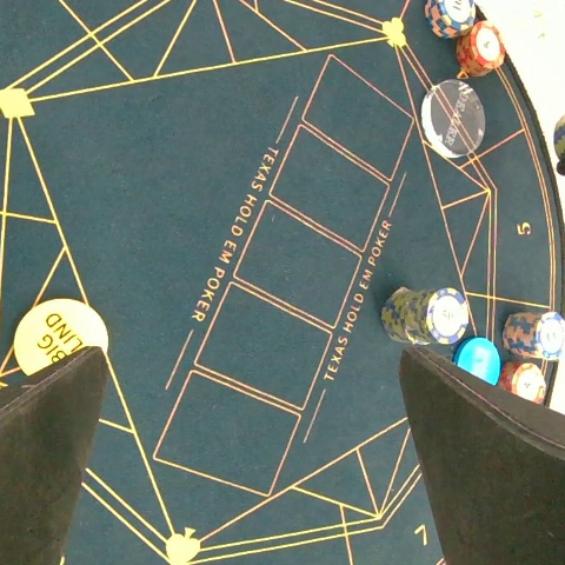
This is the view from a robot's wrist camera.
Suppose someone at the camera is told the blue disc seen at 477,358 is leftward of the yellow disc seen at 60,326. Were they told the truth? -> no
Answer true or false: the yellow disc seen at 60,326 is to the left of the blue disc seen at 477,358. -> true
